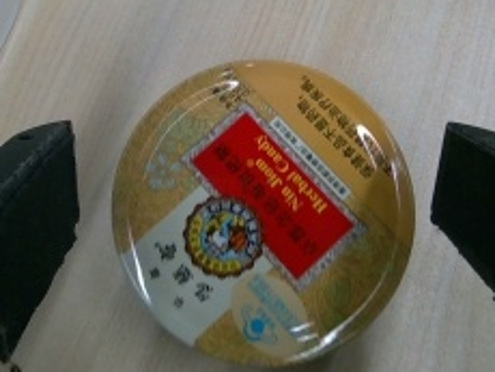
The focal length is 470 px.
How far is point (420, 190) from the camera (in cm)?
13.1
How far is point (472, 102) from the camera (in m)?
0.135
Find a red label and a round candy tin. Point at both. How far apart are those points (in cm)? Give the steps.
Red label: at (255, 175), depth ≈ 11.0 cm
Round candy tin: at (263, 203), depth ≈ 10.8 cm
Difference across the image ≈ 0.7 cm
Depth difference = 11.0 − 10.8 = 0.2 cm
Distance = √(difference across the image² + depth difference²) = √(0.7² + 0.2²) = 0.7 cm
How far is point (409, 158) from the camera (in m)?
0.133
